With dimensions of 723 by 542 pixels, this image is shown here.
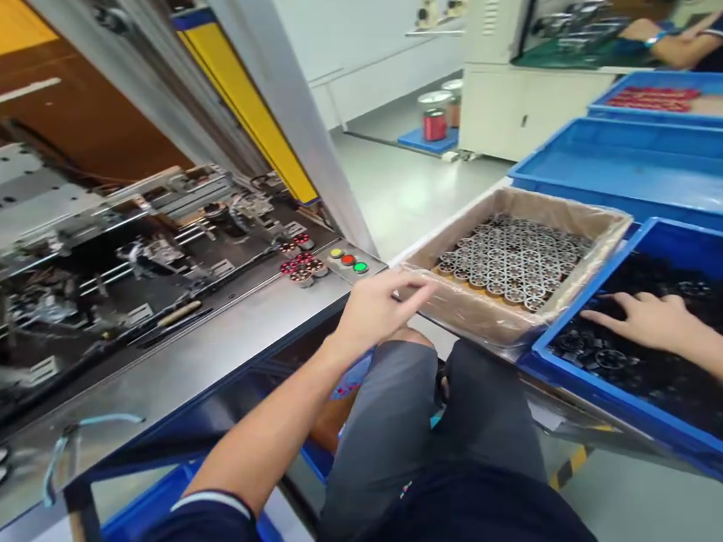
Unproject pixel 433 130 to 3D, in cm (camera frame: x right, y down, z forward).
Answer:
(57.8, -144.6, 217.6)

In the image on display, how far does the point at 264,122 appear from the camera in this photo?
1.222 ft

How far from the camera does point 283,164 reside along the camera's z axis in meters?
0.419

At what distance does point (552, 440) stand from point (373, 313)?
1.144 meters

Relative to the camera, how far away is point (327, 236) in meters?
0.599

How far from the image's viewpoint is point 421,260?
0.517 meters

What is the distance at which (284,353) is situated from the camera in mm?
774

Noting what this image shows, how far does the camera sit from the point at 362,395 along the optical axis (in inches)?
17.29

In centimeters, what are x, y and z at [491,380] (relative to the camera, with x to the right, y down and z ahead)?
(27.2, 30.0, 52.2)

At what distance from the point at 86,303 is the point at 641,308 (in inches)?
37.11

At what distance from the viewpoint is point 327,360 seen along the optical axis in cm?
31.3

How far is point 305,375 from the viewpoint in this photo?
0.317 m

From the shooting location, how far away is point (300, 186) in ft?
1.509

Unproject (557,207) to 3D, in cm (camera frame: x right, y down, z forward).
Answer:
(38.6, -16.3, 51.0)
